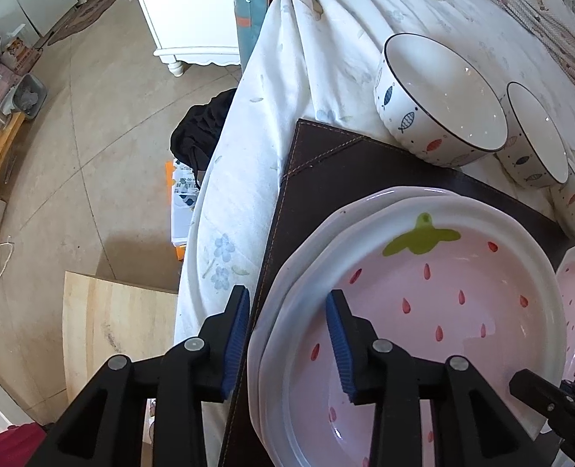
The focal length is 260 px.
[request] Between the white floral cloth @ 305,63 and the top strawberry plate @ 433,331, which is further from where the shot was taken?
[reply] the white floral cloth
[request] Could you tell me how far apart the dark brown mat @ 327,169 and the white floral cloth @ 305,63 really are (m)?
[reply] 0.099 meters
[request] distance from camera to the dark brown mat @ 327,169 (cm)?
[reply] 16.8 centimeters
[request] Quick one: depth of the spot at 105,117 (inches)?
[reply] 27.0 inches
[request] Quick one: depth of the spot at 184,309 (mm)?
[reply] 155 millimeters
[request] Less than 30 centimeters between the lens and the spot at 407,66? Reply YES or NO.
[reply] YES
